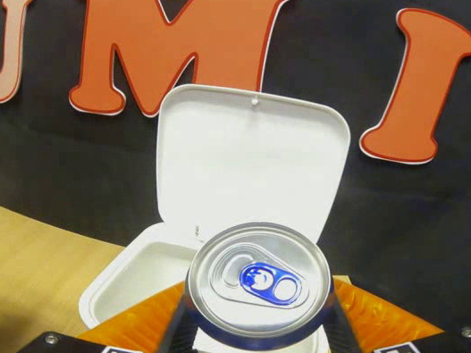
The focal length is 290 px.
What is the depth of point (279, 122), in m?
0.257
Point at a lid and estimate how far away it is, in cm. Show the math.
Position in the image: (254, 146)
Endpoints: (156, 157), (340, 179)
Span in pixels = sqrt((340 - 156)**2 + (179 - 157)**2) = 185 px
True span ~ 18.8 cm
Depth = focal length * true span / span in pixels = 290 * 18.8 / 185 = 29.5 cm
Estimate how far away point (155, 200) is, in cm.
53.3
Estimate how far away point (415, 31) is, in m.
0.335
